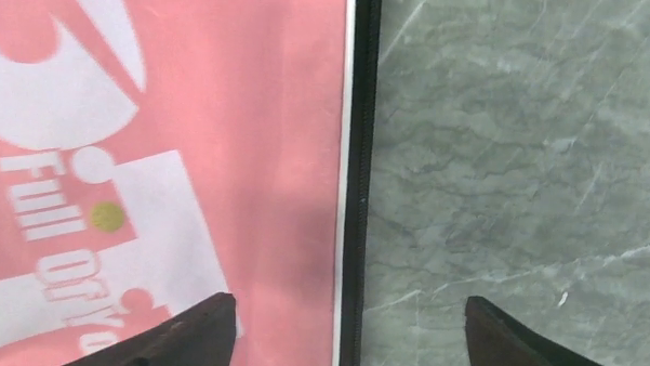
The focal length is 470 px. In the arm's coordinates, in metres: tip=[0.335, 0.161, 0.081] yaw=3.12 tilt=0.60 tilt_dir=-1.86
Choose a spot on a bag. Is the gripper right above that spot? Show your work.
Bag: pixel (136, 122)
Spot straight below the gripper: (332, 257)
Offset right in the image ≈ -0.067 m
Offset up in the image ≈ 0.055 m
Image right, in the arm's axes = (cos(yaw), sin(yaw)) = (cos(3.12), sin(3.12)) = (-1.000, 0.022)
Image up, in the arm's axes = (-sin(yaw), cos(yaw)) = (-0.022, -1.000)
Move = offset right × image right + offset up × image up = -0.067 × (-1.000, 0.022) + 0.055 × (-0.022, -1.000) = (0.066, -0.056) m
Goal = tip + move = (0.335, 0.161) + (0.066, -0.056) = (0.401, 0.105) m
Distance to move = √(0.066² + (-0.056)²) = 0.087 m
Lined up (within 0.02 m)? 0.087 ≥ 0.02, so no
